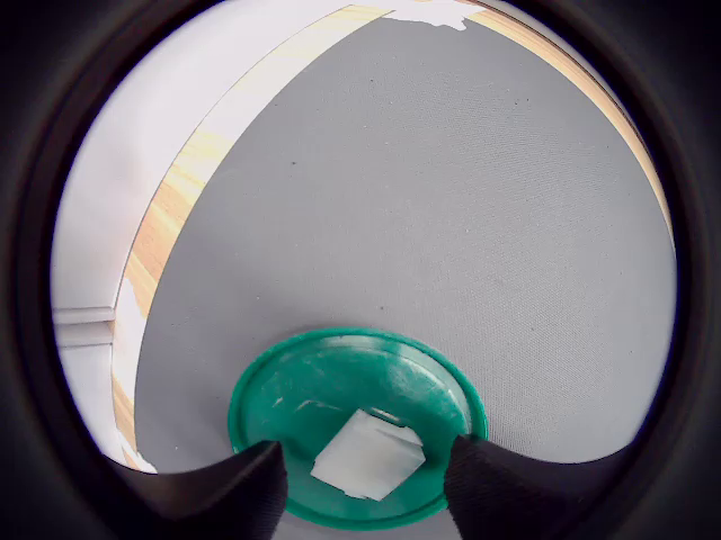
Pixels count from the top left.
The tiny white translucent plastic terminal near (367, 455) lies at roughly 8.2 centimetres from the camera.
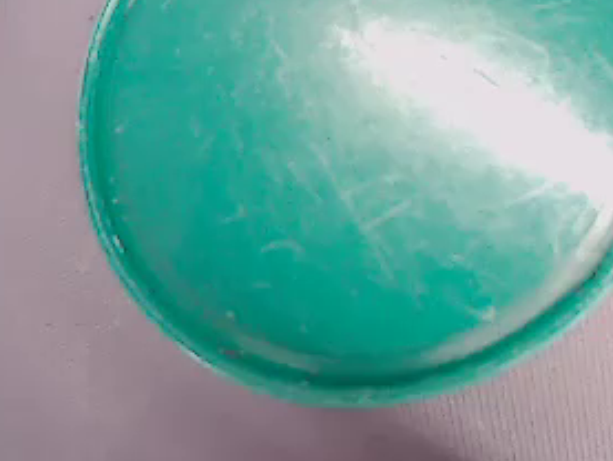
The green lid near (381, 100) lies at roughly 7.7 centimetres from the camera.
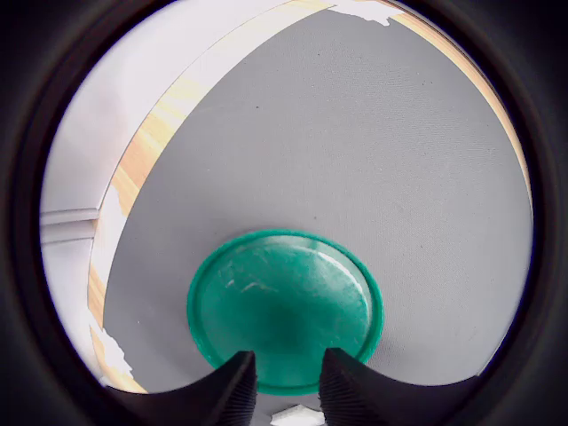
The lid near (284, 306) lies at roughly 9.7 centimetres from the camera.
